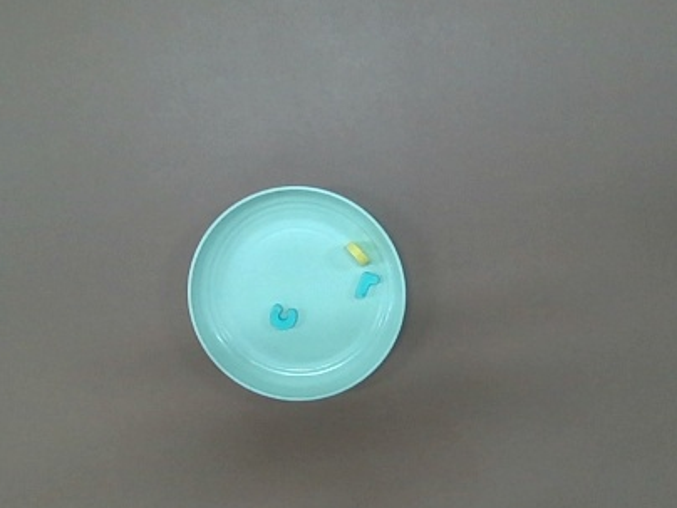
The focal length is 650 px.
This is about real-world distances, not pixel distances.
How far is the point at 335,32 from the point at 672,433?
19.56 inches

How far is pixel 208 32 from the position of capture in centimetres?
58.1

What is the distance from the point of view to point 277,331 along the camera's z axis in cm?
61.2

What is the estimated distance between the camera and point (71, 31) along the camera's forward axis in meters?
0.58

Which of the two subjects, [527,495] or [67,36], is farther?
[527,495]

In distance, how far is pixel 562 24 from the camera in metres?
0.58

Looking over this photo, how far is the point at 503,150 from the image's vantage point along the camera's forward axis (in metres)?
0.59

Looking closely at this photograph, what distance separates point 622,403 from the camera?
0.62 meters

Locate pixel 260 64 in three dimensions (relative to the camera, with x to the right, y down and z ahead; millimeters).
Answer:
(-70, -168, 585)

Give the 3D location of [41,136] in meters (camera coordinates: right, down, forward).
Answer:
(-0.272, -0.107, 0.593)

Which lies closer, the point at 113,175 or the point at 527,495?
the point at 113,175

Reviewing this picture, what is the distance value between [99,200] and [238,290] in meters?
0.15

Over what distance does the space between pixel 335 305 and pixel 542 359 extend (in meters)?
0.20

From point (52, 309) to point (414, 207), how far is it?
1.171ft

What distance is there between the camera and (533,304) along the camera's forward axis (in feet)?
2.01

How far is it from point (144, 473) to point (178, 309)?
0.17 m

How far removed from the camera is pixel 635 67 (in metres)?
0.58

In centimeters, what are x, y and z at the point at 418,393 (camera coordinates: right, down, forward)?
(7.7, 13.5, 62.4)

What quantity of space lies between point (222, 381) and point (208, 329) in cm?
5.9

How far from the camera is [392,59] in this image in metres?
0.58

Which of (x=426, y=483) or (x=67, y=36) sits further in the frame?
(x=426, y=483)
